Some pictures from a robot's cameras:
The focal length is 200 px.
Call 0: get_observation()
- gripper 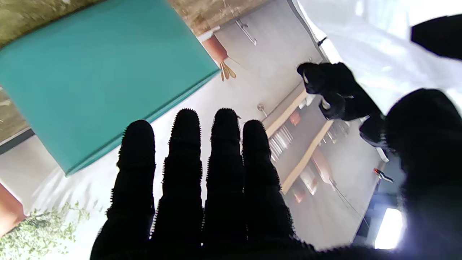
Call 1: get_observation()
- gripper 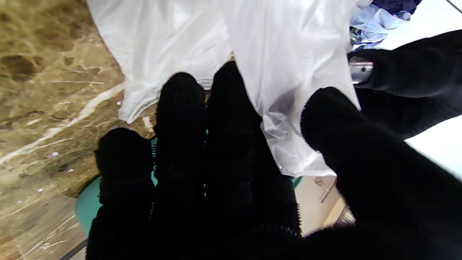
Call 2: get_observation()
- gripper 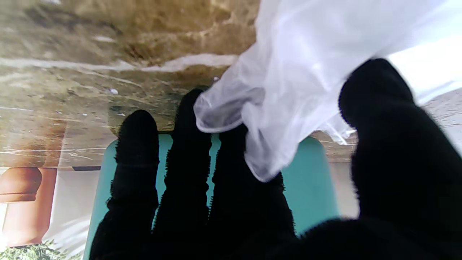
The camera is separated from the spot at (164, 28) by 6.6 centimetres.
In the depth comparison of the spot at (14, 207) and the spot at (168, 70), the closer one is the spot at (168, 70).
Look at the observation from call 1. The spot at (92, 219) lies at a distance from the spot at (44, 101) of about 14.1 centimetres.
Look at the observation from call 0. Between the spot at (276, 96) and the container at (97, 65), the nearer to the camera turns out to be the container at (97, 65).
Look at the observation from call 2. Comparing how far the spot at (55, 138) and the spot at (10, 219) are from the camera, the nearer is the spot at (55, 138).
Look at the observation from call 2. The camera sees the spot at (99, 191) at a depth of 17.2 centimetres.
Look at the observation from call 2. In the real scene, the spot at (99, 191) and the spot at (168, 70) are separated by 14.4 centimetres, point to point.
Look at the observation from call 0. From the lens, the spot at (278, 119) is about 81.4 centimetres away.
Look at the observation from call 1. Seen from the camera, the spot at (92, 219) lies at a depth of 18.8 centimetres.
